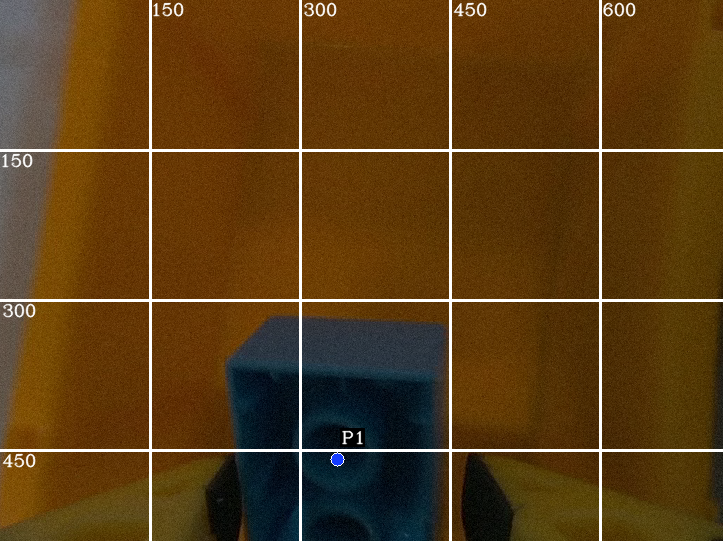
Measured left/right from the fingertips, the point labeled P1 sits 0.2 centimetres left.
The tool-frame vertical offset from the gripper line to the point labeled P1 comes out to 0.5 centimetres up.
